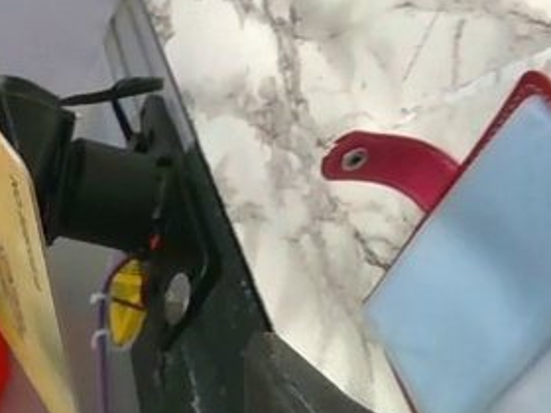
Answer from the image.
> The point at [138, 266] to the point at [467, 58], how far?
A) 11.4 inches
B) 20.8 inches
A) 11.4 inches
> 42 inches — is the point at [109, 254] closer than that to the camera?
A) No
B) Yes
B) Yes
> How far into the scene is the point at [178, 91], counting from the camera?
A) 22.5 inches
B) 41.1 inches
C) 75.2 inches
A) 22.5 inches
